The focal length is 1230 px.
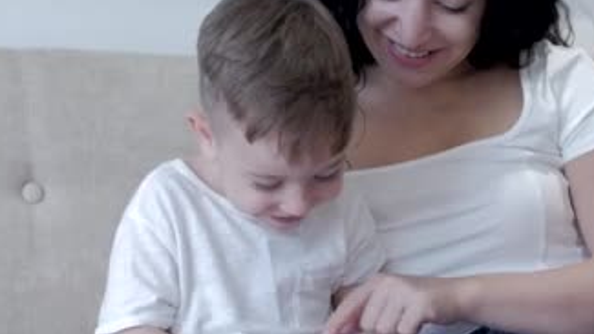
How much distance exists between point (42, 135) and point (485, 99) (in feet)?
1.84

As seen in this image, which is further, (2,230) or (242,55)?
(2,230)

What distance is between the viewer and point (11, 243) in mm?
1546

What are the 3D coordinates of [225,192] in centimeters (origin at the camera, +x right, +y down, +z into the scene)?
(-7, 3, 125)

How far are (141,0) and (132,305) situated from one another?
0.79m

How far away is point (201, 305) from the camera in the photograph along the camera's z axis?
48.0 inches

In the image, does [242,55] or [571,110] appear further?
[571,110]

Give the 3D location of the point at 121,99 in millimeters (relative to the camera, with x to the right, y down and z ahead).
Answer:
(-228, -88, 1621)

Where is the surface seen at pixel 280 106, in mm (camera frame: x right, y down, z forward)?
(-15, -56, 1147)

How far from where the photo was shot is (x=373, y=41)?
142 centimetres

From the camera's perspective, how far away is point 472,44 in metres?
1.43

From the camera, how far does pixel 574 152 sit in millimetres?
1419

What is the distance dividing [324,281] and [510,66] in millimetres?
399

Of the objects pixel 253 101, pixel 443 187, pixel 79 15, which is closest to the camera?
pixel 253 101

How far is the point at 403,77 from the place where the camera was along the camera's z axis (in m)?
1.43

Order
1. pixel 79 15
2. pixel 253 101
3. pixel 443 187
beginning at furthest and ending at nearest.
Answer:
pixel 79 15, pixel 443 187, pixel 253 101

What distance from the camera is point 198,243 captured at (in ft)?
4.02

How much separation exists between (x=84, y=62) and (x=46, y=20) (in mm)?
234

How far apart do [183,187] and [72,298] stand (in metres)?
0.36

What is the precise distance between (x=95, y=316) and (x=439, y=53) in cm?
54

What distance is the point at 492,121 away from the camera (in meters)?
1.46

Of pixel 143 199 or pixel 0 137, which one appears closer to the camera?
pixel 143 199

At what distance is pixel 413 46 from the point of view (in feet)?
4.47
